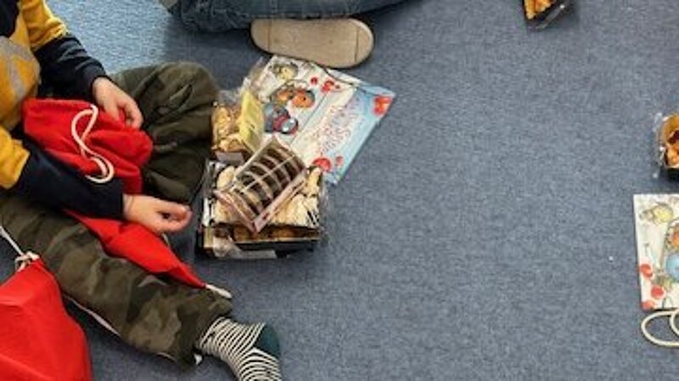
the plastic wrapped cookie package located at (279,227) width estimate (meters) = 0.17
